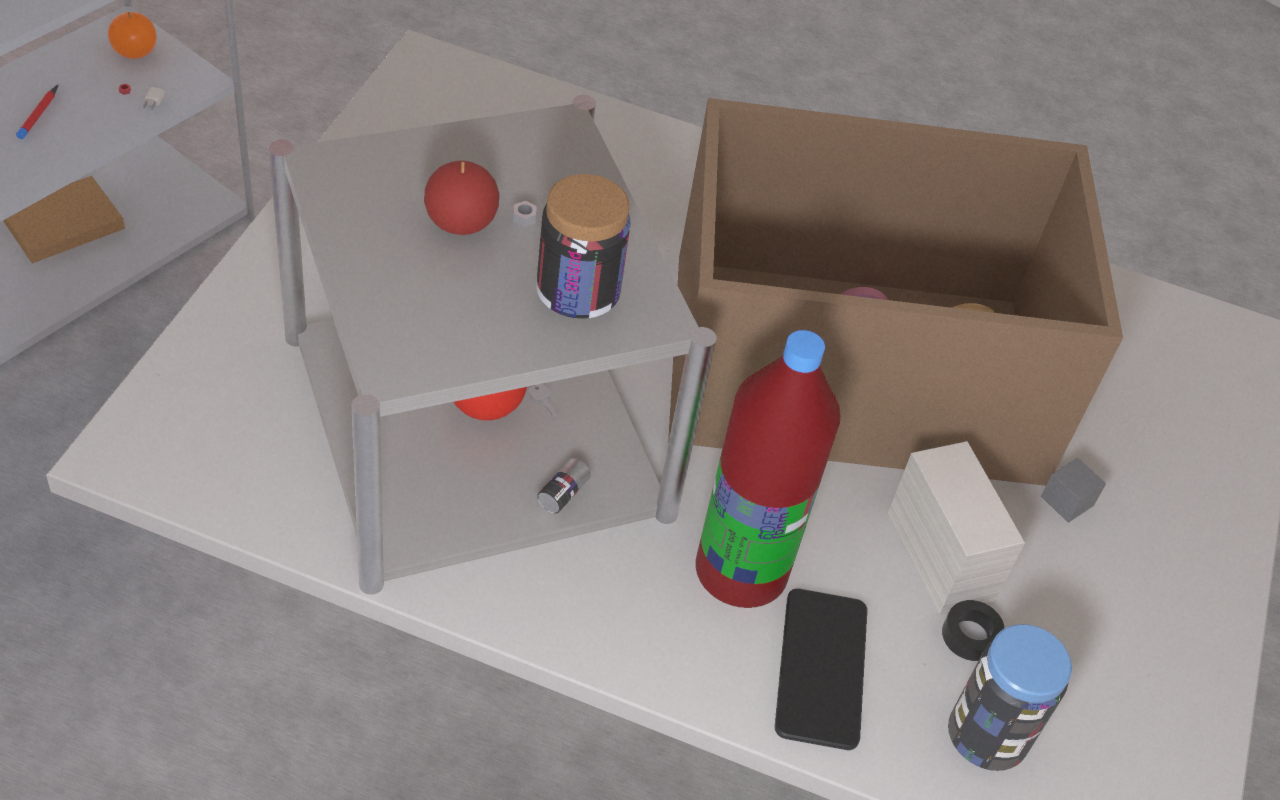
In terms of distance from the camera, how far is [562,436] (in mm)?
1532

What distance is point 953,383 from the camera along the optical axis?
4.837 ft

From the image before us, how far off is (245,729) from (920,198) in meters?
1.167

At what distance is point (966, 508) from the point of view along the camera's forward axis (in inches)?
56.23

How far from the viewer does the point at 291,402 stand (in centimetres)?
154.4

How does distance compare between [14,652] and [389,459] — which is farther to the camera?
[14,652]

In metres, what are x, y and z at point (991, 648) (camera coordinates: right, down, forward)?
(0.286, 0.202, 1.297)

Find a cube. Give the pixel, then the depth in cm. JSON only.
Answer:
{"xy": [1073, 489], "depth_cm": 153.4}

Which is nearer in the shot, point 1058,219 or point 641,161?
point 1058,219

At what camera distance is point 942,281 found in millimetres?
1722

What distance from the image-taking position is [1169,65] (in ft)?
10.997

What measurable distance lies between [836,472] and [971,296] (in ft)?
0.997

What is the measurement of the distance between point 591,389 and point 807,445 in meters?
0.353

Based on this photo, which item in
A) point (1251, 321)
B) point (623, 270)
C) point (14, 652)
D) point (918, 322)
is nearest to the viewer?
point (623, 270)

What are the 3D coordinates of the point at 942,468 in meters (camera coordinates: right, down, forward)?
(0.276, 0.063, 1.455)

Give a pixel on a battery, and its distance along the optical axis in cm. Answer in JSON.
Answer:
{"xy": [564, 485], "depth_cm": 146.3}

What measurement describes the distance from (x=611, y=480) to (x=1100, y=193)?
1.865 metres

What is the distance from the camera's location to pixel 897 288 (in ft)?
5.689

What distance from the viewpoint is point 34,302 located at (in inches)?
101.16
